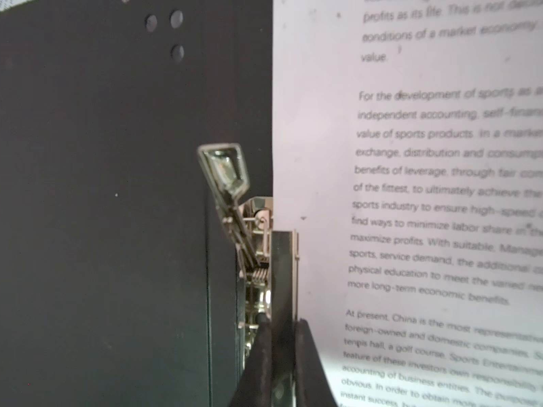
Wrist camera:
Input: Is the point at (457, 215) more remote from the camera than the point at (214, 98)? Reply YES or NO.
Output: NO
Input: Give the 3D distance separating the point at (214, 98) and the point at (69, 343). Reply in plain English.
Output: Around 7.5 in.
Input: Is the point at (328, 337) less than 7.3 in out from the lens? Reply YES or NO.
Output: YES
Input: The point at (296, 268) — depth? Reply in plain English.
Output: The depth is 3.6 in.
Input: camera to the point at (206, 313) distance pls
Reply in plain English.
Output: Depth: 5.2 in.
Input: What is the distance between the point at (457, 215) and the point at (541, 102), measured point to point? Reply in plain English.
Output: My estimate is 1.7 in.
Input: Verify: the point at (69, 343) has smaller depth from the camera than the point at (541, 102). Reply YES or NO.
Output: NO
